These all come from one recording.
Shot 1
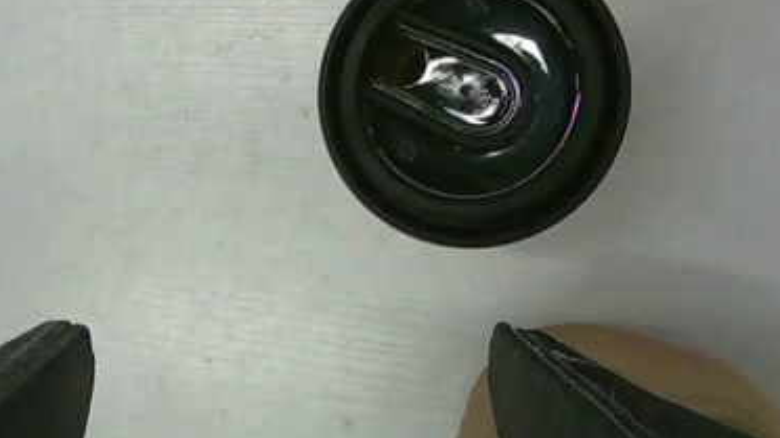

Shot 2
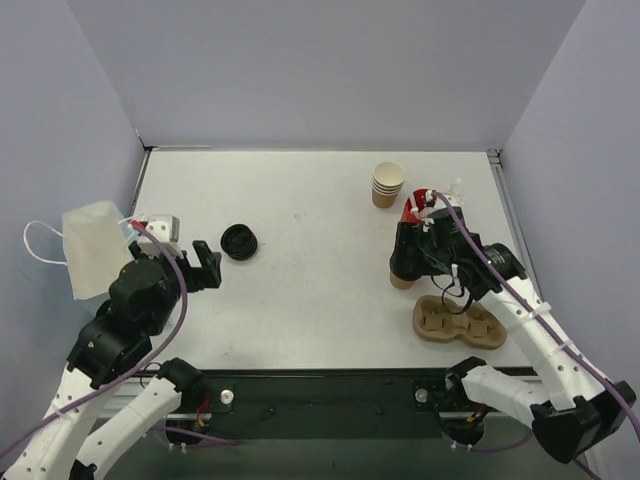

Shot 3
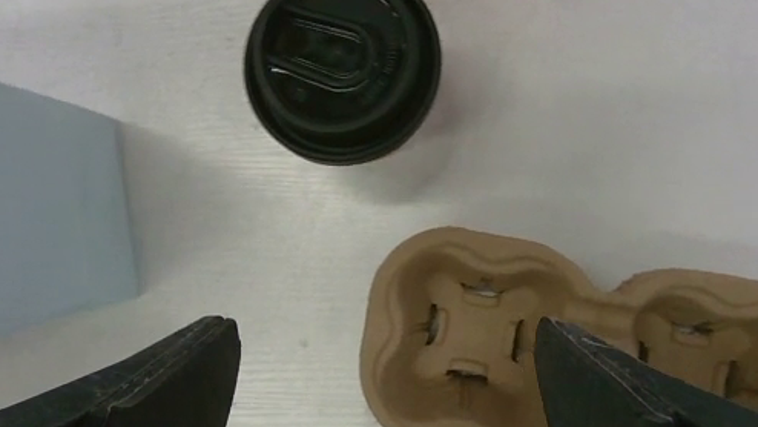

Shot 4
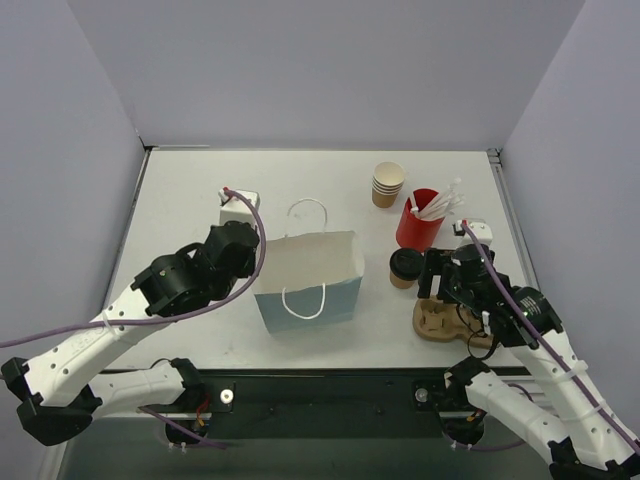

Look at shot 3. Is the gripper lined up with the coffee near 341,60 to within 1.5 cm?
No.
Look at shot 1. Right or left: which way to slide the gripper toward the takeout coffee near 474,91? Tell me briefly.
Should be right.
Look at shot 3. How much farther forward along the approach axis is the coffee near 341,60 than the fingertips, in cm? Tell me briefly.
13.2 cm forward.
